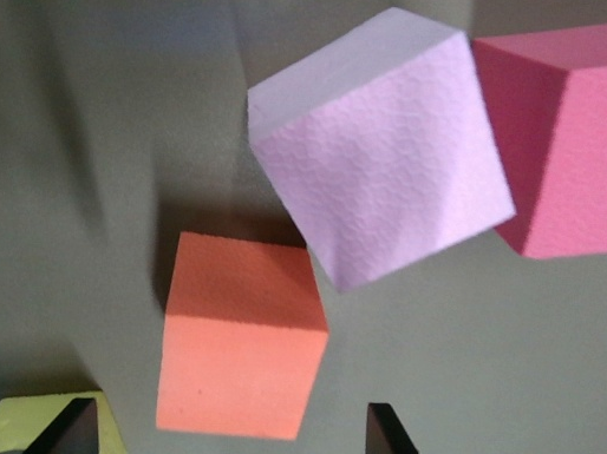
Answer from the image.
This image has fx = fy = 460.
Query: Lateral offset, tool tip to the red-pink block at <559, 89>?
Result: 9.1 cm right
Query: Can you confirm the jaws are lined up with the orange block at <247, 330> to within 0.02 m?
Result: No
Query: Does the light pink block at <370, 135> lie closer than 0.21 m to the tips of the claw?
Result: Yes
